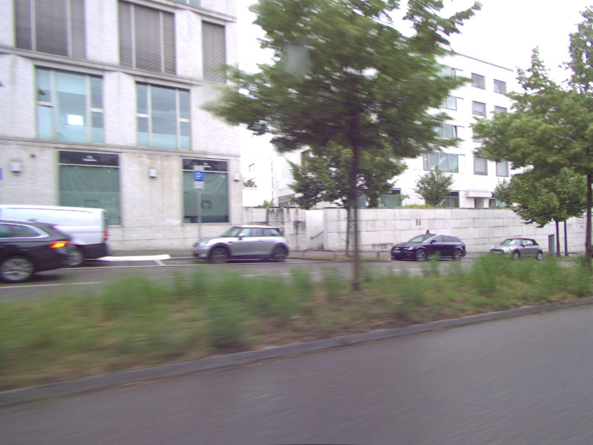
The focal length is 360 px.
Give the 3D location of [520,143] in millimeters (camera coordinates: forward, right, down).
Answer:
(9524, 6071, -2055)

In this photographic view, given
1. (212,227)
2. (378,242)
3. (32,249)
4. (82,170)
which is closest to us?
(32,249)

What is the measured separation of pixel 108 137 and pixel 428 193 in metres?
23.4

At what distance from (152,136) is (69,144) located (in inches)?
149

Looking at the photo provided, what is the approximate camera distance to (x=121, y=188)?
19188 mm

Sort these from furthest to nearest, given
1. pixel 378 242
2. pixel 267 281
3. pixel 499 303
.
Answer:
pixel 378 242, pixel 499 303, pixel 267 281

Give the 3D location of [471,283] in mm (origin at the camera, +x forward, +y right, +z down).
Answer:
(7624, 3771, 1267)

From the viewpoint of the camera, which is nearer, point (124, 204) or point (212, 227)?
point (124, 204)

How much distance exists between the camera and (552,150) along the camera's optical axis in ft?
30.9

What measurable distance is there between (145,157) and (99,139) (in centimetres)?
228

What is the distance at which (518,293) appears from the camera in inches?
287

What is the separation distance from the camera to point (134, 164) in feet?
63.9

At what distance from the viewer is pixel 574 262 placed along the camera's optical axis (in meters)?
11.6

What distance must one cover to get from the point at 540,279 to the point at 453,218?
23612 millimetres

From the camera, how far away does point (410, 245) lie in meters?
18.5

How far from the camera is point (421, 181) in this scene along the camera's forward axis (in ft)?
98.3

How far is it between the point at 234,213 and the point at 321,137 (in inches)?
604

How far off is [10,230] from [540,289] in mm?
12096

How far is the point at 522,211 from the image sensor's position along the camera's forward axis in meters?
26.2

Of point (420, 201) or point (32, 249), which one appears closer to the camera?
point (32, 249)

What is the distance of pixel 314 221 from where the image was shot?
2600 cm

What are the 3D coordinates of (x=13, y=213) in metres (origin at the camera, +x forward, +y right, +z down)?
(11.25, -8.29, -0.24)
